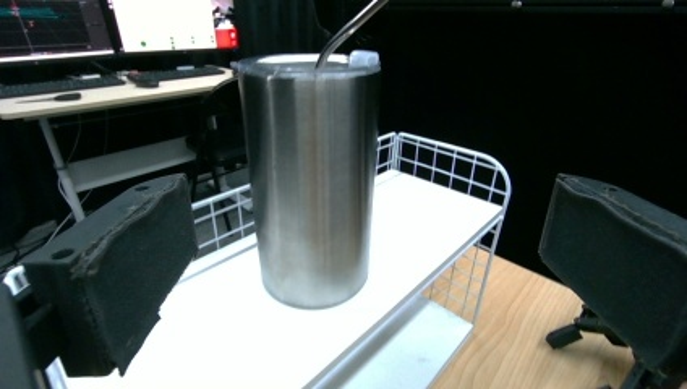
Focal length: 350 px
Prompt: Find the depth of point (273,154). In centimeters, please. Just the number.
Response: 20.3

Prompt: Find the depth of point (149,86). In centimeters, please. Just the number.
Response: 147.8

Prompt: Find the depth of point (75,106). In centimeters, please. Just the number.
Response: 123.5

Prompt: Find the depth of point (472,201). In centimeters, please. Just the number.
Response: 39.8

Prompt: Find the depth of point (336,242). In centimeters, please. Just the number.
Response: 22.9

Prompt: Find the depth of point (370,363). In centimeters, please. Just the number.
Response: 42.2

